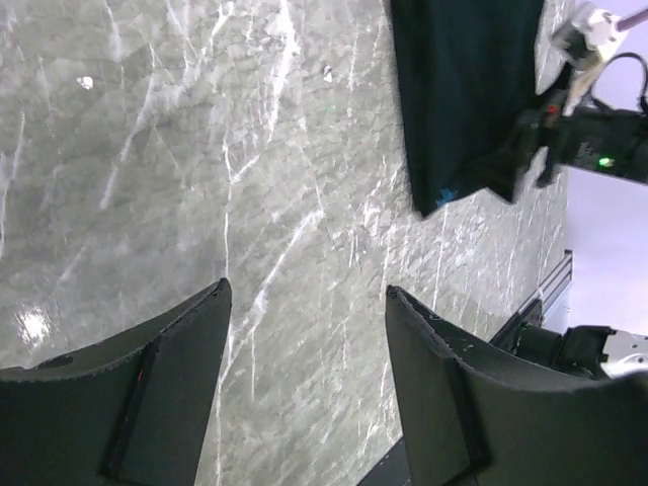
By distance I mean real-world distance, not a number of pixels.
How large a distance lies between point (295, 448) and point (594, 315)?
80.9 cm

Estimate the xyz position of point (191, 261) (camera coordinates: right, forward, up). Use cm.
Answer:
(-8.7, 26.3, -1.1)

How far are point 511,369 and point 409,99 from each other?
1.167 feet

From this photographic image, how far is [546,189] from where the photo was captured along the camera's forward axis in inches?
27.41

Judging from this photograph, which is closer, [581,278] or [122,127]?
[122,127]

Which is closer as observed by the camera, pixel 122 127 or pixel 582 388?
pixel 582 388

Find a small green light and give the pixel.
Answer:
(604, 160)

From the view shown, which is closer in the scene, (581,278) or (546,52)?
(546,52)

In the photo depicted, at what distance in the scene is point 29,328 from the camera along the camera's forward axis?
207 mm

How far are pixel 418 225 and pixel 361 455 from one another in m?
0.26

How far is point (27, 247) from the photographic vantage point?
0.20 metres

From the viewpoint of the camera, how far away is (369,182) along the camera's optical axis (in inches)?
14.59

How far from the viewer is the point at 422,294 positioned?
1.524 ft

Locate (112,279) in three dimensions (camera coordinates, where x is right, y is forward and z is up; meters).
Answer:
(-0.123, 0.231, -0.020)

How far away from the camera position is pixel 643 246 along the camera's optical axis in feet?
2.46

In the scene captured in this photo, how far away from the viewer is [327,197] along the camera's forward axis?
0.34 m

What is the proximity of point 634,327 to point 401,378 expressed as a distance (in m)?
0.95

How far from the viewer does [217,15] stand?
0.818 feet
